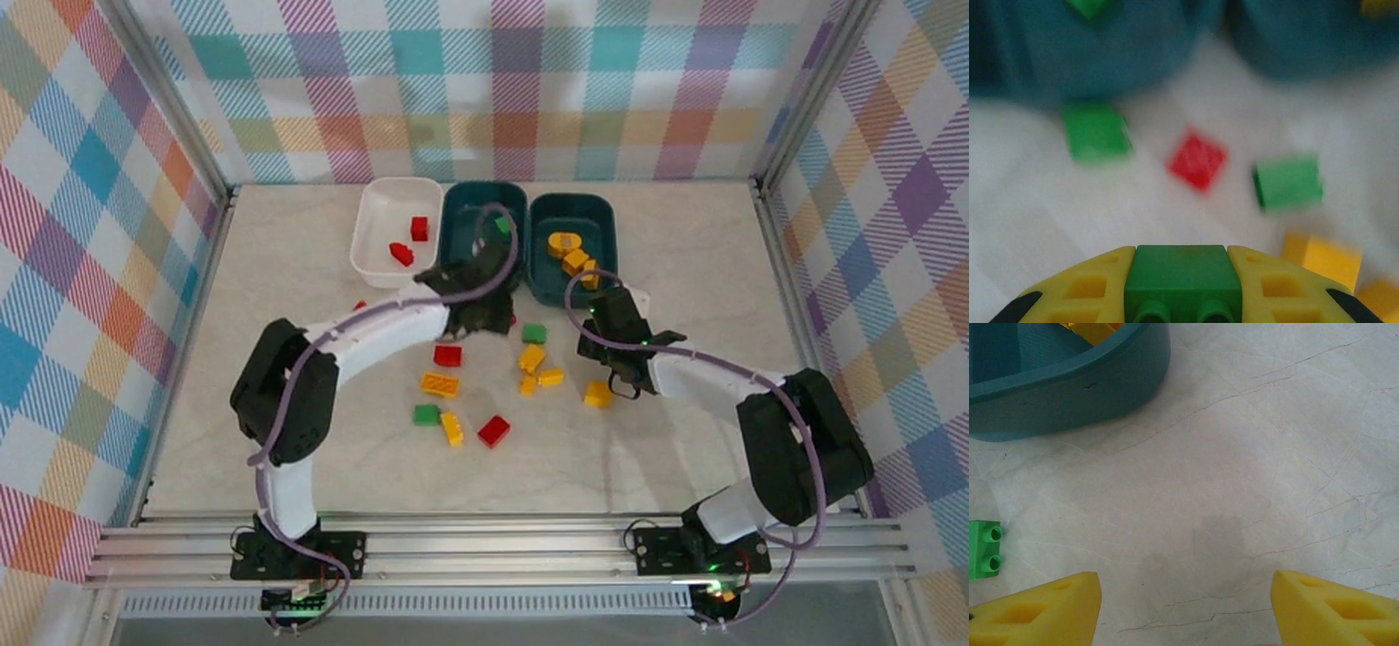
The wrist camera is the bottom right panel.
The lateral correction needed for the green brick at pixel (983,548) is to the left.
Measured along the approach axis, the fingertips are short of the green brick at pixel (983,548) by 4.5 centimetres.
